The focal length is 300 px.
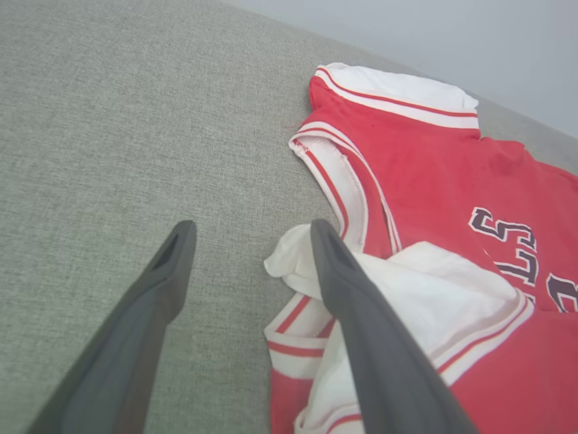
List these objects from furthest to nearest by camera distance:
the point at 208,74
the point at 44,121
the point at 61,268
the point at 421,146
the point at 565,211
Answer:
the point at 565,211 > the point at 421,146 > the point at 208,74 > the point at 44,121 > the point at 61,268

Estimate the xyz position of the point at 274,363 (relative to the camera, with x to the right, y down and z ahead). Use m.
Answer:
(-0.007, 0.070, 0.143)

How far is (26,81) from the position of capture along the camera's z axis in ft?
0.532

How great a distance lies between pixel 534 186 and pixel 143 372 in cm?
37.2

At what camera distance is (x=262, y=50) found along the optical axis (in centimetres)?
26.4

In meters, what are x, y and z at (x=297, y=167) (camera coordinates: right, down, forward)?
(0.005, -0.035, 0.203)

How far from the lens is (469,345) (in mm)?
162

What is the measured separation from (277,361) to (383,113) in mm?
208

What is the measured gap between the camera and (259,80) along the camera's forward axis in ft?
0.777

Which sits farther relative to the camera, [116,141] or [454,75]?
[454,75]

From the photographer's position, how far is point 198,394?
0.417 ft

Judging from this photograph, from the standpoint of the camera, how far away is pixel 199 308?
14.1 cm

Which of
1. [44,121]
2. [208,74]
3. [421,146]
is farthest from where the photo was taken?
[421,146]

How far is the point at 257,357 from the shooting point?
0.467 feet

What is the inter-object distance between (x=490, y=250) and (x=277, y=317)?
17.7 cm

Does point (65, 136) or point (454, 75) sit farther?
point (454, 75)

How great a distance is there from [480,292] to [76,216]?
8.61 inches

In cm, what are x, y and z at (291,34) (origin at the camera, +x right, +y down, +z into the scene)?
(0.2, -19.3, 30.6)

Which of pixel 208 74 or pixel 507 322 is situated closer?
pixel 507 322

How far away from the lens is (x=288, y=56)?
0.274m

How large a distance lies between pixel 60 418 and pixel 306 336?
0.114 m

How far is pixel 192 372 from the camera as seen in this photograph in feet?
0.424

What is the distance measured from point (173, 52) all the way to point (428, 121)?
22.1 cm
